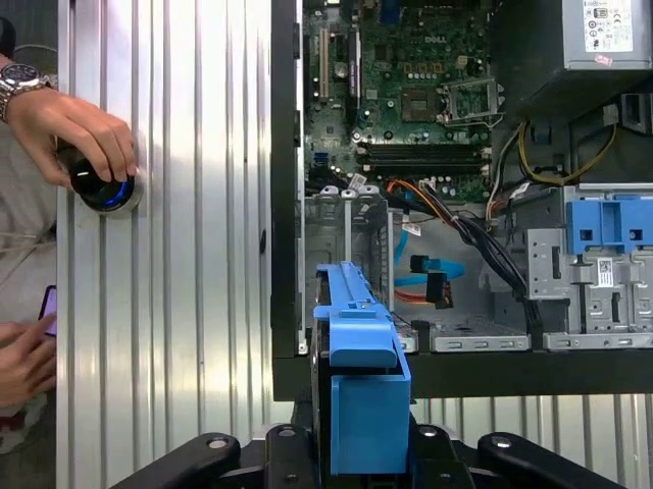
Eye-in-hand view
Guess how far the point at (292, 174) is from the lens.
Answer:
About 13.0 in.
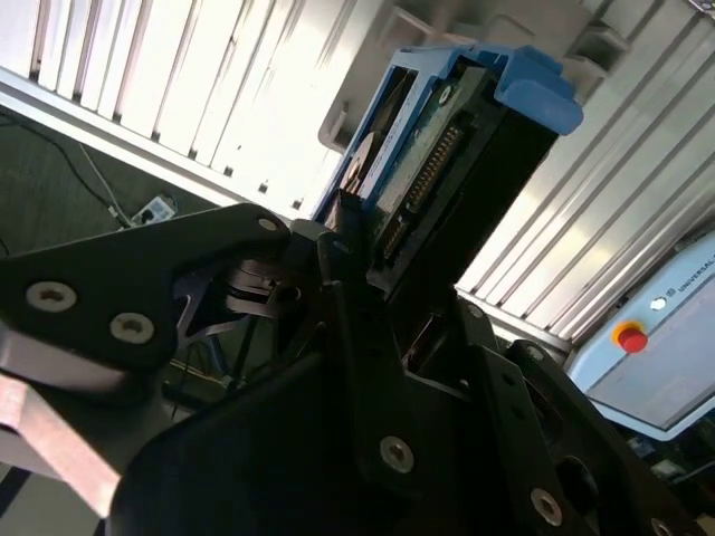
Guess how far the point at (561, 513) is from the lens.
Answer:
About 2.7 in.
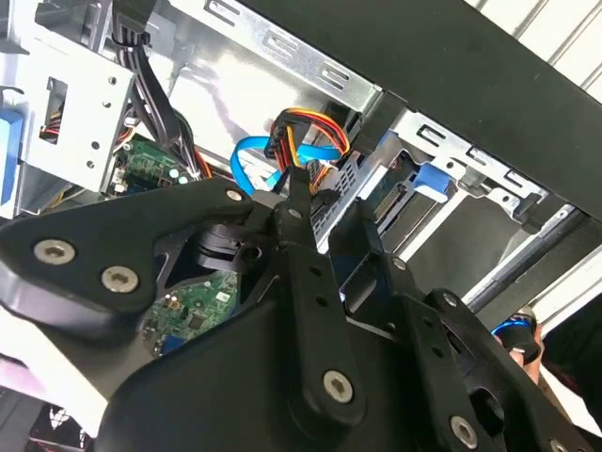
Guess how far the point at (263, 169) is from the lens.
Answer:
About 13.3 in.
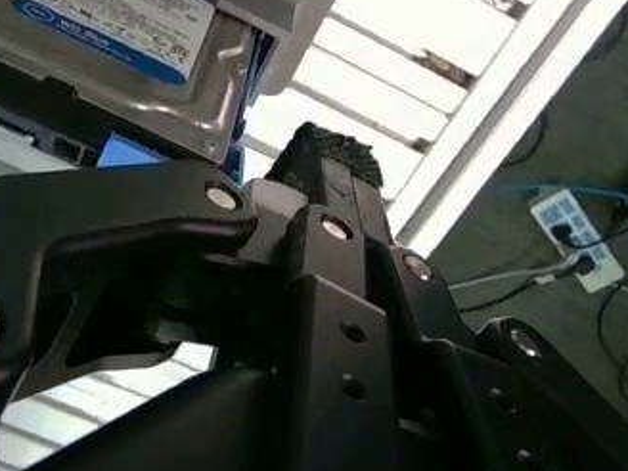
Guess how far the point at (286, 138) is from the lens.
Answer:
About 15.3 in.
